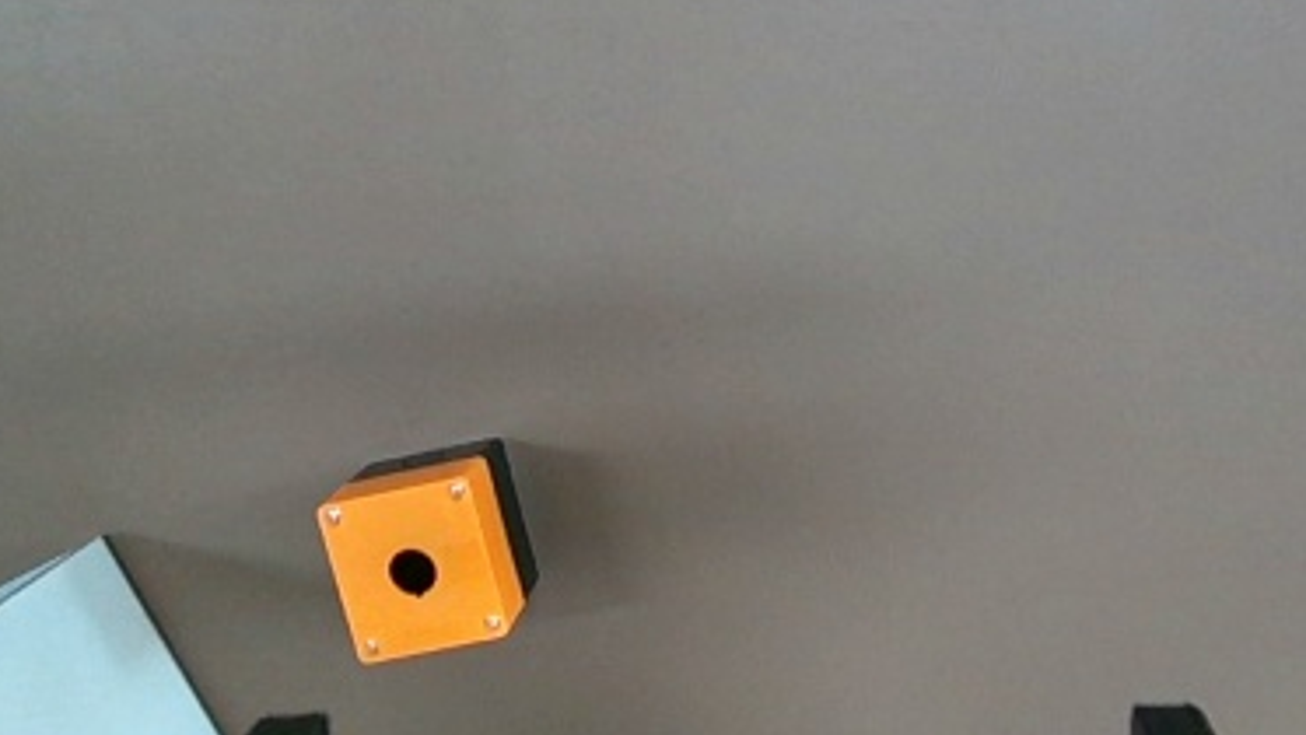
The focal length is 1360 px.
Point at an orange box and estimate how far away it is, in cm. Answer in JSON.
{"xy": [432, 558], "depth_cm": 61.5}
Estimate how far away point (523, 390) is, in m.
0.667
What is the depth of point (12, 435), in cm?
67.9
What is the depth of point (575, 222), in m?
0.654
